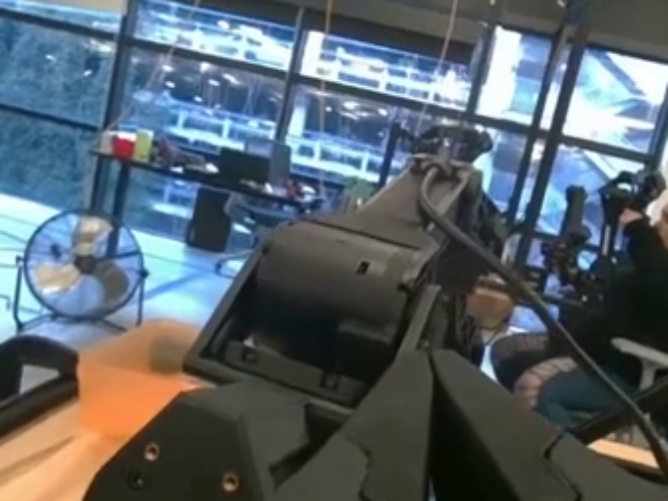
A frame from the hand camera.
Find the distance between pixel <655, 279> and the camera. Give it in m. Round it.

2.0 m

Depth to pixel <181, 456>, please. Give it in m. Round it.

0.2 m

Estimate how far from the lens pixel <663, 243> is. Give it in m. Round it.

2.0 m

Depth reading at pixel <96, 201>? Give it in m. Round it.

4.7 m

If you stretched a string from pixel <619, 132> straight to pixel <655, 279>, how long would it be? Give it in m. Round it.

2.8 m

